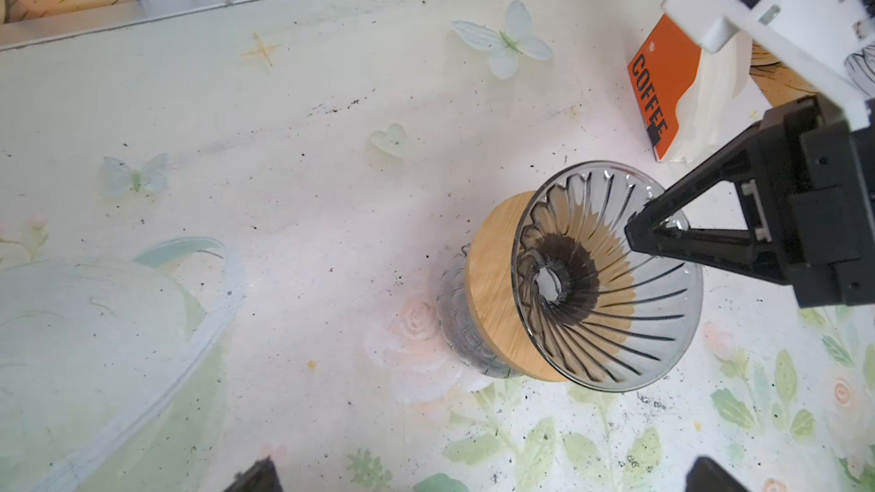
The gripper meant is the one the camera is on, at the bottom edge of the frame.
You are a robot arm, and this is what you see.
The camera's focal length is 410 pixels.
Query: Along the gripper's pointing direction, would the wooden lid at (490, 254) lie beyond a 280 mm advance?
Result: no
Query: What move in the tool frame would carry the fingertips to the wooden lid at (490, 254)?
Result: 5 mm right; 31 mm down; 169 mm forward
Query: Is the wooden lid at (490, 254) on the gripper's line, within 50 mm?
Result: yes
